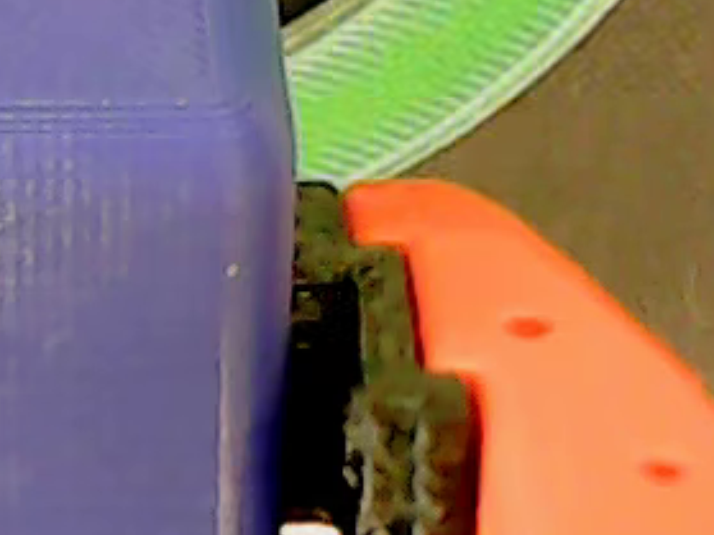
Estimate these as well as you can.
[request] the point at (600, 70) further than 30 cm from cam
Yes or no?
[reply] No
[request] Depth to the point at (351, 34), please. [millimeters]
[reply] Looks like 110 mm.
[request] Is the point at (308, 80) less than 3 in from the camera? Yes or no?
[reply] No
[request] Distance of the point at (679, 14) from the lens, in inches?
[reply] 4.5 in from the camera.
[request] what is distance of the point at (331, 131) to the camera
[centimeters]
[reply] It's 11.3 cm away.
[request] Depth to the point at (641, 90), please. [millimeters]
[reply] 118 mm.
